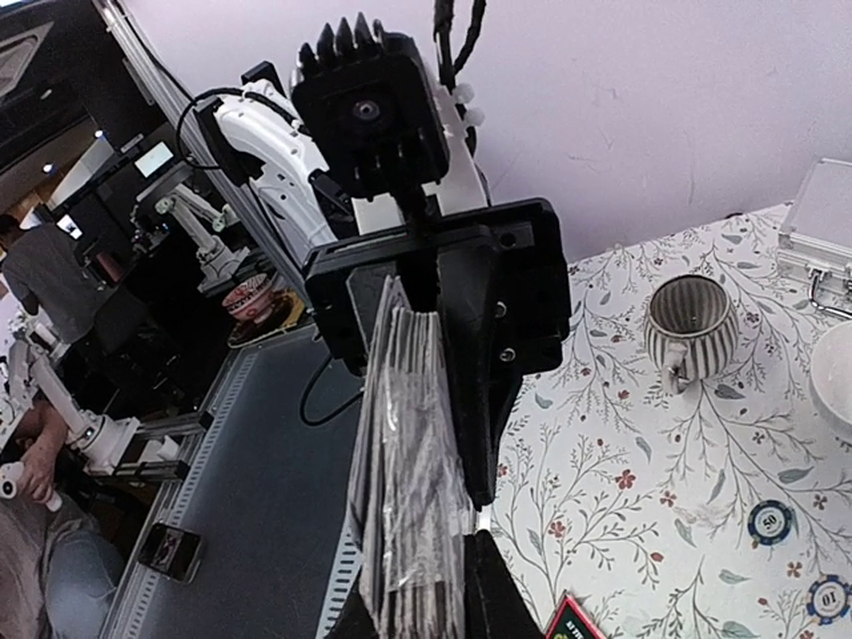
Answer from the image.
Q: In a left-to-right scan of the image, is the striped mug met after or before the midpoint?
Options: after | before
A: after
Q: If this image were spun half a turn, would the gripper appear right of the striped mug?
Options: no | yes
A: yes
